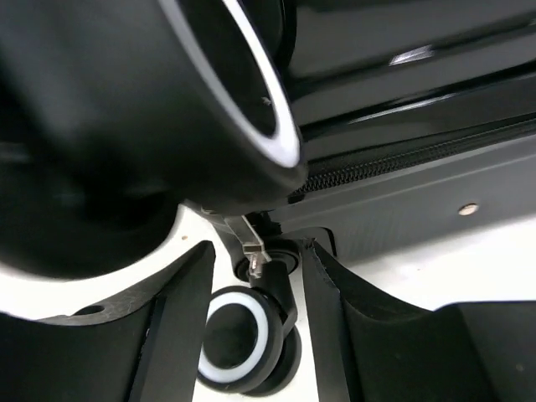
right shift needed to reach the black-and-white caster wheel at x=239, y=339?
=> Nope.
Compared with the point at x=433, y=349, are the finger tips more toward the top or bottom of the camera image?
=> Top.
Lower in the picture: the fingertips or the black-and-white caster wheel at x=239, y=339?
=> The black-and-white caster wheel at x=239, y=339.
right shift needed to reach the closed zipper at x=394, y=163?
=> Yep.
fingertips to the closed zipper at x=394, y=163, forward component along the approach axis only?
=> 3.7 centimeters.
